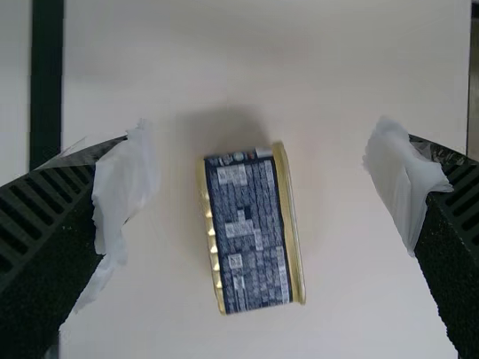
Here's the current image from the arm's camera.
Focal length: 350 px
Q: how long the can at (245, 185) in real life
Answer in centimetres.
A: 8.9 cm, roughly.
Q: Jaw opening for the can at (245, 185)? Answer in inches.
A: About 2.0 in.
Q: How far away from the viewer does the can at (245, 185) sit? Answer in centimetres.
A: That's 19.2 cm.
